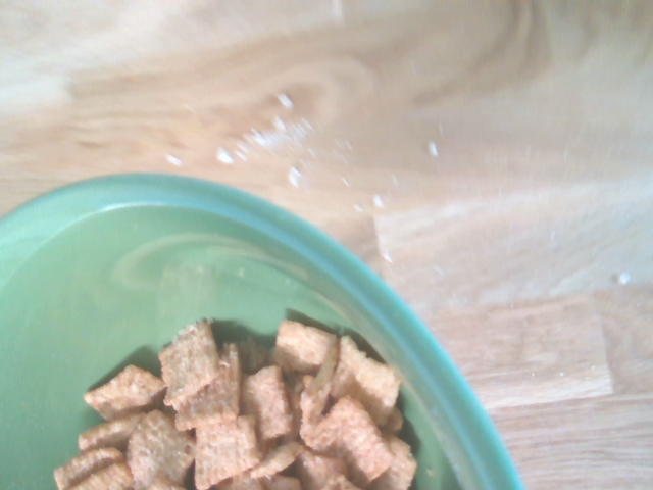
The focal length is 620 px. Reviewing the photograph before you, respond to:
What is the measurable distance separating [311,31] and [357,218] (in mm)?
98

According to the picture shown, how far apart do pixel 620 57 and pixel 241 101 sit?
186 mm

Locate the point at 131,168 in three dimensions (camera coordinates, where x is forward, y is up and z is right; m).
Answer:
(0.321, 0.036, -0.102)

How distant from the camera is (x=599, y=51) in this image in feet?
0.982

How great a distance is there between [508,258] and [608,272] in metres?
0.046

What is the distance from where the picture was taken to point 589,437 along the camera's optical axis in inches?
11.57

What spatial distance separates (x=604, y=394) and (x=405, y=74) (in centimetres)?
18.1

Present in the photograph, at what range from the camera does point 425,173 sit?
0.306 metres

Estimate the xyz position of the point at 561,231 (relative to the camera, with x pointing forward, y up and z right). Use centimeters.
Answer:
(29.9, 0.4, 11.2)

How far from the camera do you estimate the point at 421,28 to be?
12.16 inches

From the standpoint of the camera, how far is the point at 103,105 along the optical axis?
32.4cm

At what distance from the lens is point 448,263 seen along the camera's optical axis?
0.303 m

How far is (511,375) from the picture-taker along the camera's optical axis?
0.298 metres

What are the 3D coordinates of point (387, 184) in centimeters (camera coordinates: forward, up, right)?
(30.8, 2.7, 2.9)

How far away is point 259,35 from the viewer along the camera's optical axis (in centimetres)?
31.8

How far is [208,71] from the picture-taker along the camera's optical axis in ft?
1.048

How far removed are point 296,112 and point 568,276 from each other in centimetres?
15.5

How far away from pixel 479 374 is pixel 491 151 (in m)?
0.108
